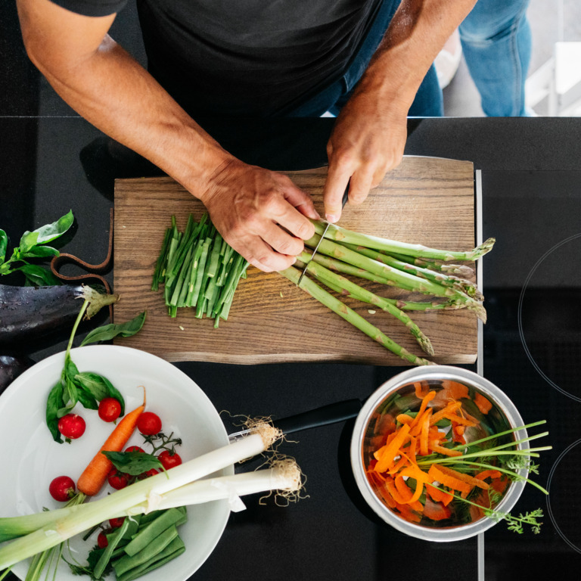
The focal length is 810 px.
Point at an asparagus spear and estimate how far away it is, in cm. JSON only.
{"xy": [400, 246], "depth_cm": 90.9}
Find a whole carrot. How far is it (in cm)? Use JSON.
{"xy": [110, 445], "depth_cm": 86.6}
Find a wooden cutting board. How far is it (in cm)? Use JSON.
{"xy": [274, 296], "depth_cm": 92.0}
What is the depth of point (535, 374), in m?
0.911
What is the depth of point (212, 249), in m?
0.908
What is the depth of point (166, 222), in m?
0.930
